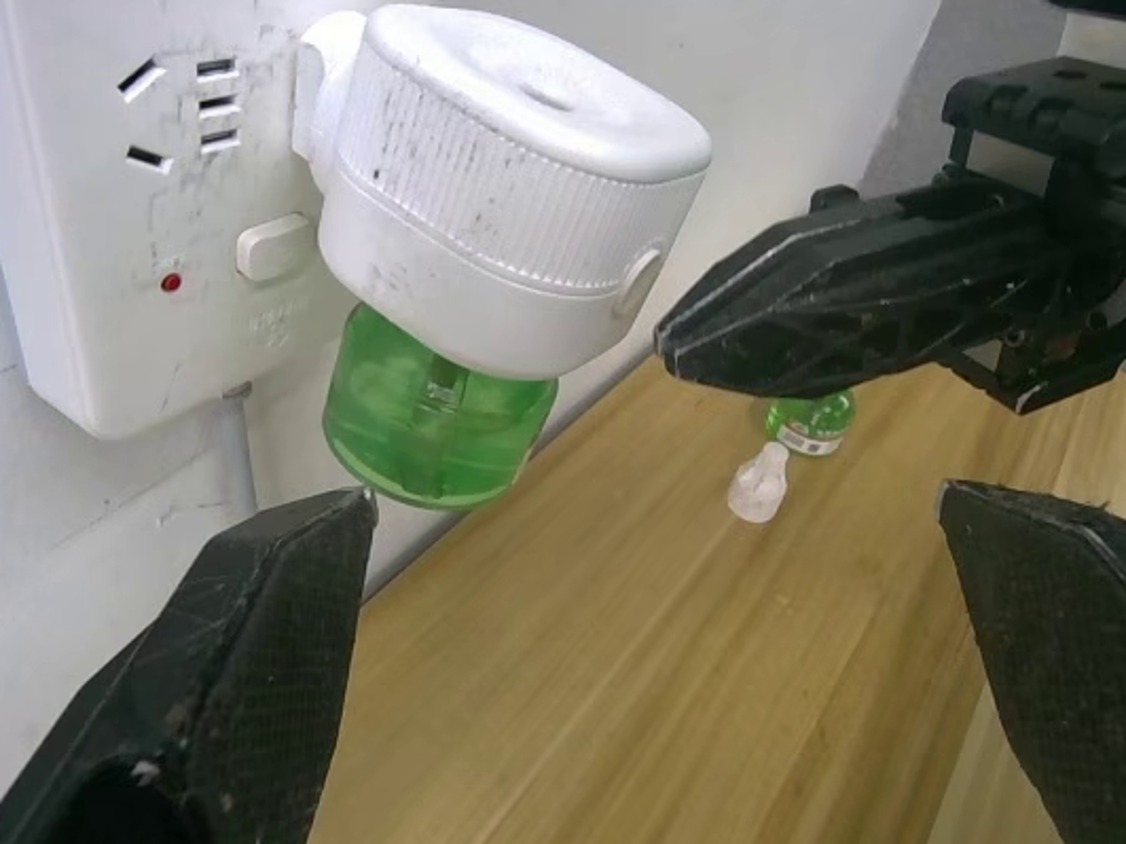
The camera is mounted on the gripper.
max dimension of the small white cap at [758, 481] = 41 millimeters
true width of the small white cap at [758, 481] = 25 millimeters
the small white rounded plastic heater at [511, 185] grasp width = 55 millimeters
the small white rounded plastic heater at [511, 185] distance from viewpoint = 113 millimeters
